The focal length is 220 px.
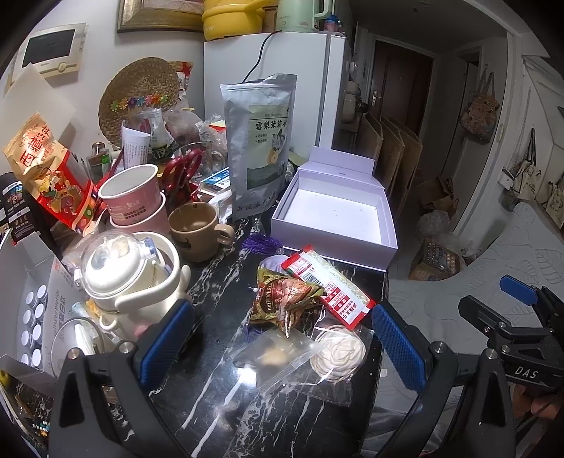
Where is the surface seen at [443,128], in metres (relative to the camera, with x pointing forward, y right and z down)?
(1.950, 2.110, -1.436)

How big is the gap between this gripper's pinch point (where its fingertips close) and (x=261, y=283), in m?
0.15

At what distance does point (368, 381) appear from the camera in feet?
0.72

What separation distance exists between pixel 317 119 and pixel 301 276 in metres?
0.55

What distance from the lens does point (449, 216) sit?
4.798ft

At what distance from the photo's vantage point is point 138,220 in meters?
0.22

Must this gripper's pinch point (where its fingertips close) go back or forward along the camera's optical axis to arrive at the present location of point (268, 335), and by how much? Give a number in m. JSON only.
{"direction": "forward", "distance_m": 0.111}

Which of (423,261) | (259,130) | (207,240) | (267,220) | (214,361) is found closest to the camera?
(214,361)

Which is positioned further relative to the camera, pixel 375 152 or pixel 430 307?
pixel 375 152

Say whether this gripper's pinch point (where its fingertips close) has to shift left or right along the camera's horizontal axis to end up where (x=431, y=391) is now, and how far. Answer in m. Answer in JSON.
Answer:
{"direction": "right", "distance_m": 0.048}

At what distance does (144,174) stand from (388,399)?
2.245ft

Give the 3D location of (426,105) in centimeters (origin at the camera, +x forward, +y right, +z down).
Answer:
(220.3, 215.3, -197.2)

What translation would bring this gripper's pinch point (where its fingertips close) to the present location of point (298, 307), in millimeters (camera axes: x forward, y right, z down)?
(115, 21, 46)

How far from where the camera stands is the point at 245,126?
12.89 inches

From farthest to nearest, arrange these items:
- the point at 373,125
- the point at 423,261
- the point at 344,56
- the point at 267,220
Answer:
the point at 423,261 → the point at 373,125 → the point at 344,56 → the point at 267,220

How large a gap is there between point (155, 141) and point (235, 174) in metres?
0.18

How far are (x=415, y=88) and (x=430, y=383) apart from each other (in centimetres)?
368.6

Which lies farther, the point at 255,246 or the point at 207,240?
the point at 255,246

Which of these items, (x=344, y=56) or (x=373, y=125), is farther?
(x=373, y=125)

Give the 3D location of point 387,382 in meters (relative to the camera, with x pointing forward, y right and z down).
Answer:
(0.419, 0.276, 0.371)

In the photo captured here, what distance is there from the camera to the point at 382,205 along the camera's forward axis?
459mm

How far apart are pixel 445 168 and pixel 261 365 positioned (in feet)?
9.39

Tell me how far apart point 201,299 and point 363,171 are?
0.63 meters

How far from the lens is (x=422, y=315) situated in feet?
1.76

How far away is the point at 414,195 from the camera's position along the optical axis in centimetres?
215.6

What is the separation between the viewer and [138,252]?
0.546 ft

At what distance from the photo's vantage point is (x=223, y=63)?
56.0 centimetres
